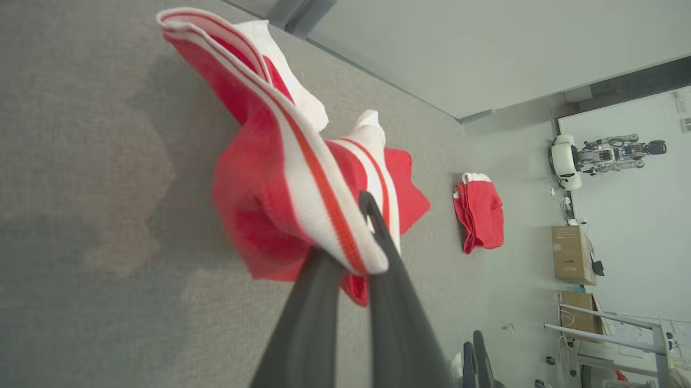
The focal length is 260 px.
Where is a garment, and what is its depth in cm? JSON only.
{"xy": [478, 203], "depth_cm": 52.8}
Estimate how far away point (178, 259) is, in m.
0.200
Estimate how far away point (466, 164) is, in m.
0.602
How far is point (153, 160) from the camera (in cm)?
19.7
